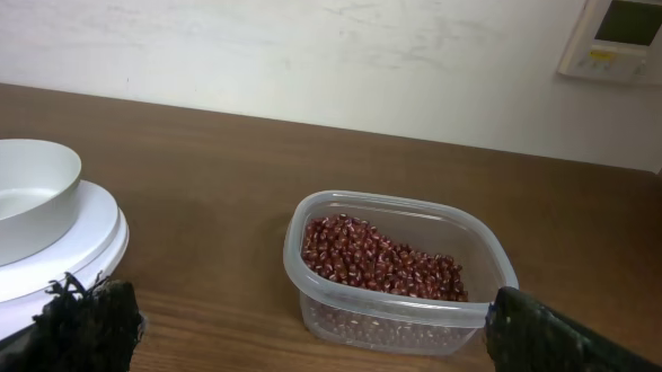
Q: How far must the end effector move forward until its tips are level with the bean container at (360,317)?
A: About 10.9cm.
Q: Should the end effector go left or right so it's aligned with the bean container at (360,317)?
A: Right.
